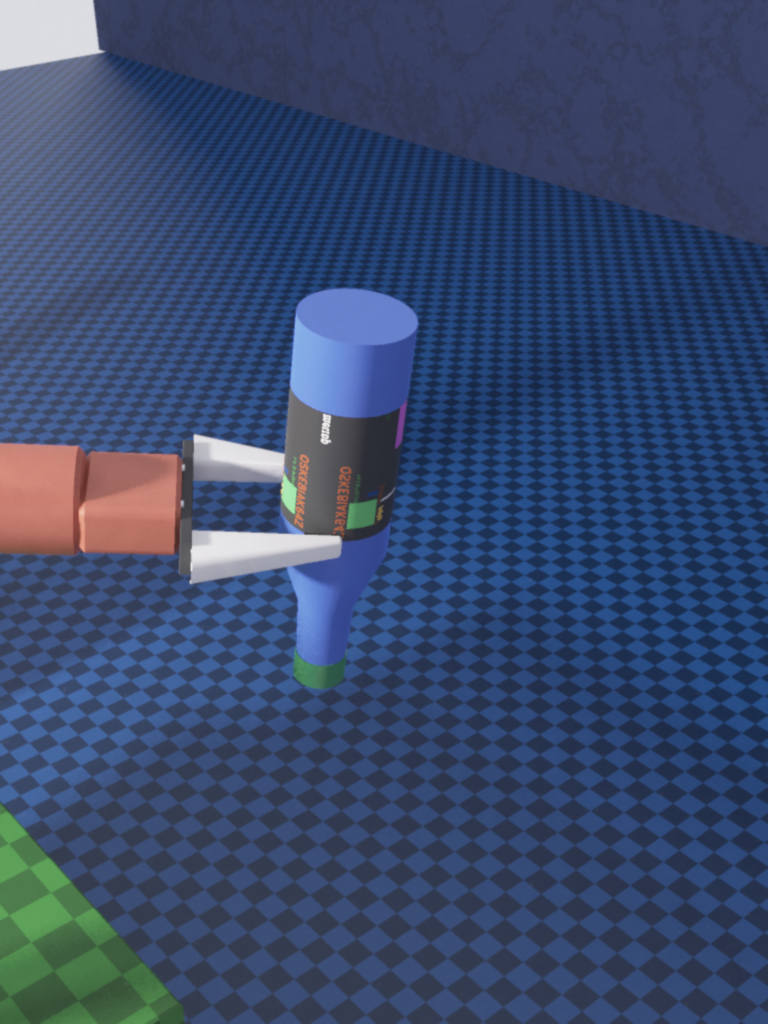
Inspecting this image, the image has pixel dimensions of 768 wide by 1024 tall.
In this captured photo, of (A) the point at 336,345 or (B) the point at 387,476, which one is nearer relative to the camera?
(A) the point at 336,345

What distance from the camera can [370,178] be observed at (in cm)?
445.7

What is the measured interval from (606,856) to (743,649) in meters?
0.536

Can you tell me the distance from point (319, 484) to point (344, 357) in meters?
0.075

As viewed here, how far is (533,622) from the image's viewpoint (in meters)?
2.313

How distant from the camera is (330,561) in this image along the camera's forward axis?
734mm

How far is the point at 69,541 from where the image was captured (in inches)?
28.04

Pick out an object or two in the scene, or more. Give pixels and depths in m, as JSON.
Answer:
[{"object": "bottle", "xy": [342, 458], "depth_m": 0.698}]

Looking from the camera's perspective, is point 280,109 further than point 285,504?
Yes

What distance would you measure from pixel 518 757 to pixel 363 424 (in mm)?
1405

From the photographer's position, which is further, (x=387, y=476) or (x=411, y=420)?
(x=411, y=420)

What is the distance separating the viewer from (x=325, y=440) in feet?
2.276

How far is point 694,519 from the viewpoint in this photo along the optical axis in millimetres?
2590

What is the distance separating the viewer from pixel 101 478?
2.379ft

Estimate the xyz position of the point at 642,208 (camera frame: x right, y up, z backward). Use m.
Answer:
(0.763, 0.896, -4.134)

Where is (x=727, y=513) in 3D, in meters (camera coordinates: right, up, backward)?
(0.639, -0.003, -2.606)

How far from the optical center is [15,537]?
2.320 feet

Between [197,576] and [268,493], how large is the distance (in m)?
2.017
